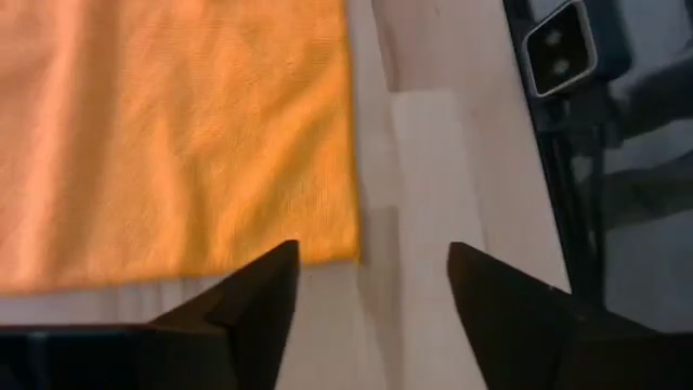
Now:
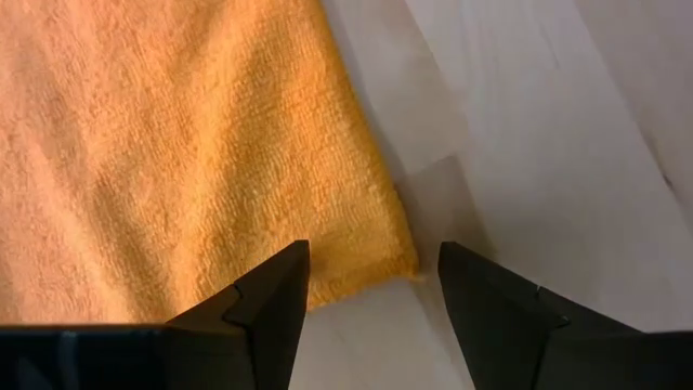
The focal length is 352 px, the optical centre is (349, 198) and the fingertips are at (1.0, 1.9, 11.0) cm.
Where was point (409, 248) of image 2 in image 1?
[360, 247]
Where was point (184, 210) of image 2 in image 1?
[241, 186]
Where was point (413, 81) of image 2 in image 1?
[385, 165]
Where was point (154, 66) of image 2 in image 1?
[255, 104]
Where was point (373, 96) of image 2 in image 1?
[363, 163]
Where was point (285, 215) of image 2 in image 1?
[299, 208]
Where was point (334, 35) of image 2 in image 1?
[354, 129]
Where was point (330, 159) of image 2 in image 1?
[333, 188]
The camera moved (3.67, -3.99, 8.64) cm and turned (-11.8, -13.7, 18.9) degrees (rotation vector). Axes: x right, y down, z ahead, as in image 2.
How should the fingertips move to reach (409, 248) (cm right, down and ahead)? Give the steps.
Match in image 1: (360, 247)
Lens distortion: small
With the camera's turn undone = (360, 247) rotated by (11.8, 13.7, -18.9) degrees = (449, 155)
Parallax in y = 155 - 248 = -93 px
Pixels from centre = 155 - 198 = -43 px
Depth = (focal length · move down - pixels from centre · move ahead) / parallax = (352 · (-3.99) - (-43) · 8.64) / (-93) = (-1404.48 - (-371.52)) / (-93) = -1032.96 / (-93) = 11.1 cm
Right of the camera = (x - centre x) · depth / focal length = (409 - 349) · 11.1 / 352 = 1.9 cm
Down from the camera = (y - centre y) · depth / focal length = (248 - 198) · 11.1 / 352 = 1.6 cm
Offset = (right, down, depth) - fingertips = (1.9, 1.6, 11.1) - (1.0, 1.9, 11.0) = (0.9, -0.3, 0.1) cm
Is that point where the fingertips would close? yes
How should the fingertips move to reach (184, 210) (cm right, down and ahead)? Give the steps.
Match in image 1: (241, 186)
Lens distortion: small
With the camera's turn undone = (241, 186) rotated by (11.8, 13.7, -18.9) degrees = (316, 137)
Parallax in x = 316 - 184 = 132 px
Pixels from centre = 316 - 349 = -33 px
Depth = (focal length · move right - pixels from centre · move ahead) / parallax = (352 · 3.67 - (-33) · 8.64) / 132 = (1291.84 - (-285.12)) / 132 = 1576.96 / 132 = 11.9 cm
Right of the camera = (x - centre x) · depth / focal length = (184 - 349) · 11.9 / 352 = -5.6 cm
Down from the camera = (y - centre y) · depth / focal length = (210 - 198) · 11.9 / 352 = 0.4 cm
Offset = (right, down, depth) - fingertips = (-5.6, 0.4, 11.9) - (1.0, 1.9, 11.0) = (-6.6, -1.5, 0.9) cm
Is that point where the fingertips would close? no
